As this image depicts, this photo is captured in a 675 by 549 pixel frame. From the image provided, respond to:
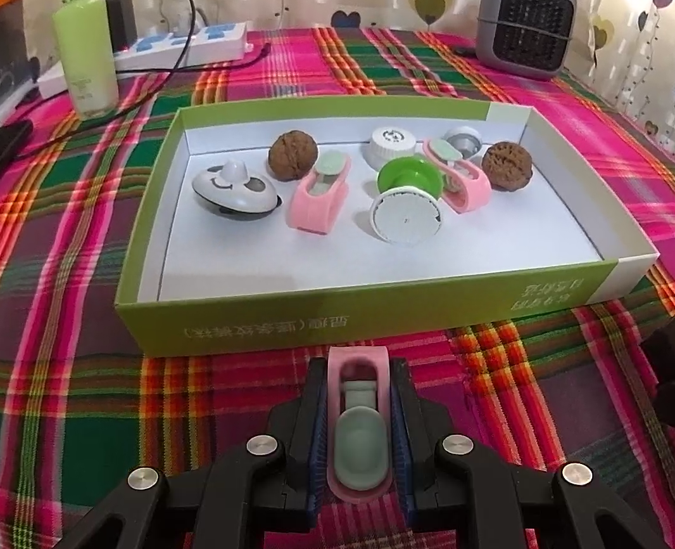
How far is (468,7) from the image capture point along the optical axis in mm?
461

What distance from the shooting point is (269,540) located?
0.342 feet

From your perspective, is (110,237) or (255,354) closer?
(255,354)

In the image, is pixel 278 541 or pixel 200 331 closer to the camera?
pixel 278 541

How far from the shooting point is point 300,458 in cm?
7.5

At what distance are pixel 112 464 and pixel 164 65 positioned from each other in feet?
1.229

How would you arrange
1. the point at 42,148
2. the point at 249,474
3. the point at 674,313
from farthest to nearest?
the point at 42,148, the point at 674,313, the point at 249,474

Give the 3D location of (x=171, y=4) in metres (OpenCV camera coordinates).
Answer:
(-0.243, -0.382, 0.423)

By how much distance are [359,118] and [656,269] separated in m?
0.215

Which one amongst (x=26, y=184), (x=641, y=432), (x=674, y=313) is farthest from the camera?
(x=26, y=184)

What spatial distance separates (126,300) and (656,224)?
0.324 metres

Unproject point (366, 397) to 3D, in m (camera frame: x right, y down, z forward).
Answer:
(0.008, 0.035, 0.107)

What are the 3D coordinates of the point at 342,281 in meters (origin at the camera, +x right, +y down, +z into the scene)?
(0.002, 0.003, 0.172)

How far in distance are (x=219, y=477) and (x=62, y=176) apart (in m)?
0.255

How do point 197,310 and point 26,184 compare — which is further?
point 26,184

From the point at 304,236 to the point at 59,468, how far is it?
15.4cm

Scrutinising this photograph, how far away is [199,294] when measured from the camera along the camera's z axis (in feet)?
0.536

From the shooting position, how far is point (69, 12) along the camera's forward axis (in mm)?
201

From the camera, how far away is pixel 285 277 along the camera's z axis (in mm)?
172

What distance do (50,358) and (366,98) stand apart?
221mm

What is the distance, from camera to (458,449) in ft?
0.247

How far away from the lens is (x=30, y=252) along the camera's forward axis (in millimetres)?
177

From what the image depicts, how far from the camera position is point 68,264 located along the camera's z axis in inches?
6.76
